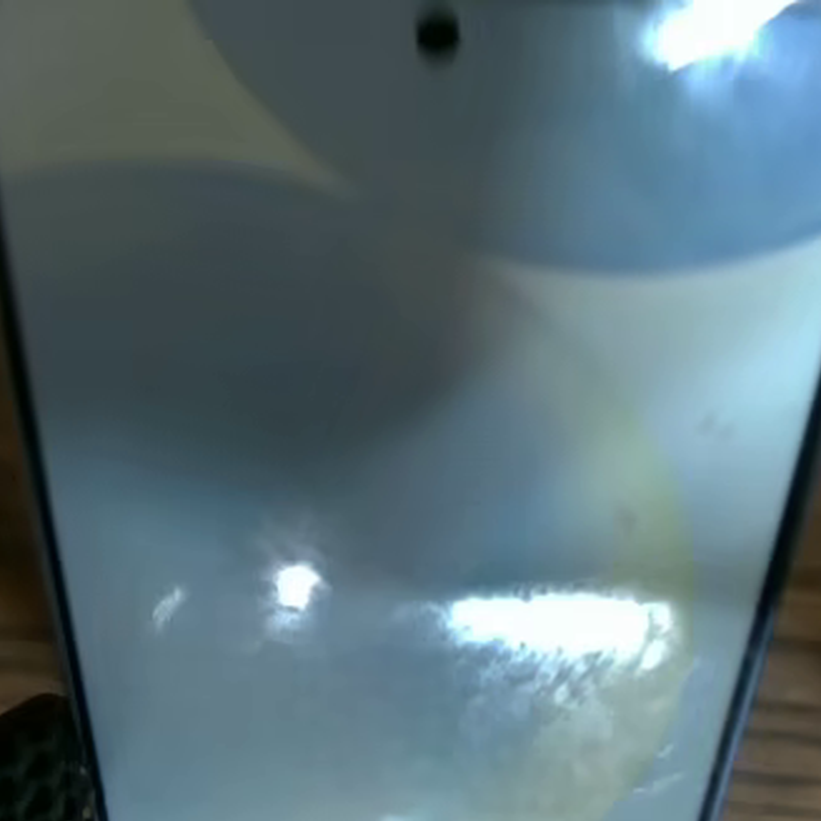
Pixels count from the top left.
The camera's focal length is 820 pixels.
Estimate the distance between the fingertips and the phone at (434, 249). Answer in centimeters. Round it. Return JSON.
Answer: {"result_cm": 6}
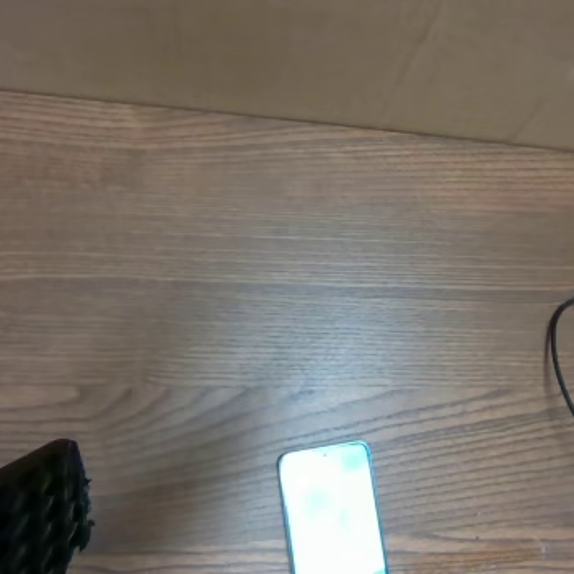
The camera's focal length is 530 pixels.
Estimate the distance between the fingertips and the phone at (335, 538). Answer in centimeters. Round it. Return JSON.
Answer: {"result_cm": 37}
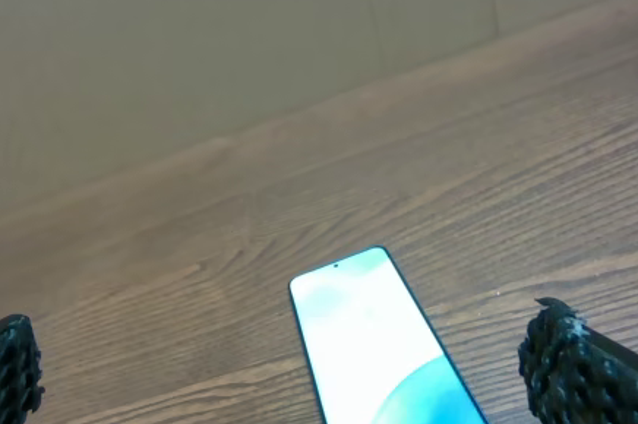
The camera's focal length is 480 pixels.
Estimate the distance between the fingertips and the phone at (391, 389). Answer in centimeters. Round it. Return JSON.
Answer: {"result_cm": 18}
